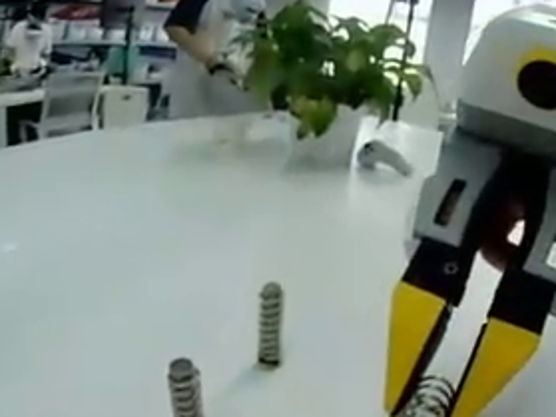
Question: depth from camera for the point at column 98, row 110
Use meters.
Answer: The point at column 98, row 110 sits about 2.83 m away.

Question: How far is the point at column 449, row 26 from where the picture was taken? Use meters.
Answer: I'd say 4.83 m.

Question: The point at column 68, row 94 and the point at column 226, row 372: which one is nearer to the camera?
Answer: Going with the point at column 226, row 372.

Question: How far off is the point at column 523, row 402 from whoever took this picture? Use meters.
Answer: 0.22 m or so.

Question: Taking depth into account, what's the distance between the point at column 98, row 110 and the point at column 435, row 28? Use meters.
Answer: About 4.25 m apart.

